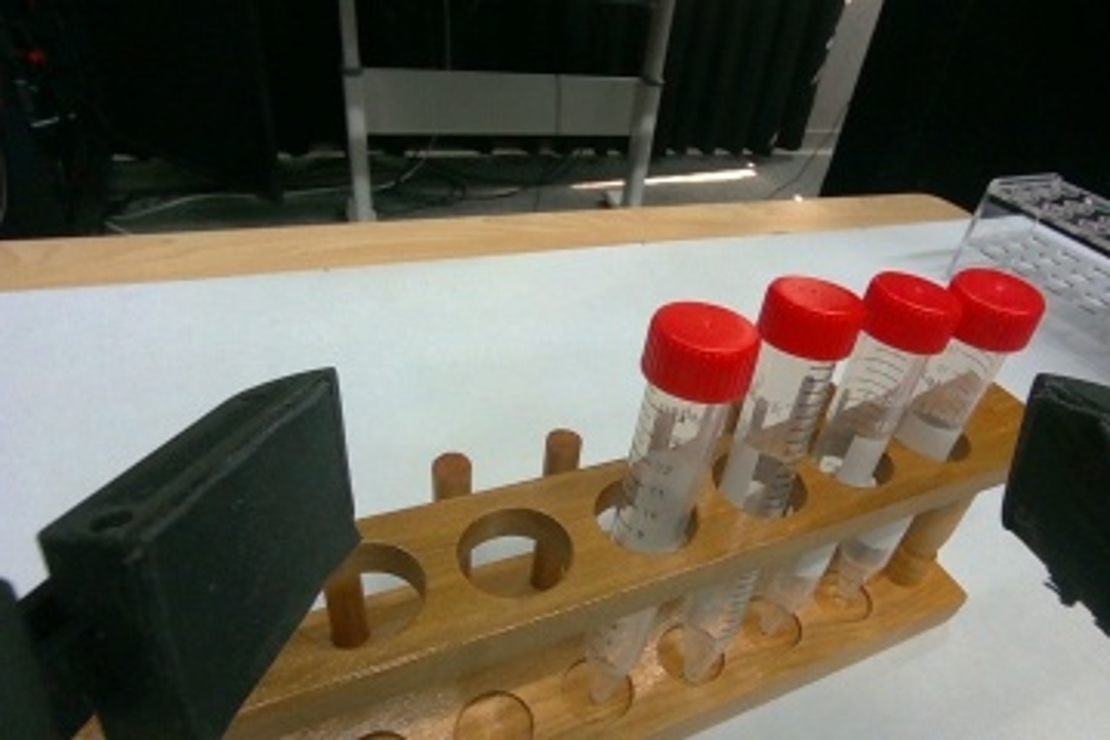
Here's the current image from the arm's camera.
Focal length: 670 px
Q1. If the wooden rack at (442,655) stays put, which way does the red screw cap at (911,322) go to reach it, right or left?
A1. left

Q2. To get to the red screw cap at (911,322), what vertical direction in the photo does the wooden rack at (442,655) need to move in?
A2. up

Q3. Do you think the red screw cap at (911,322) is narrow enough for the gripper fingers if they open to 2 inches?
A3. yep

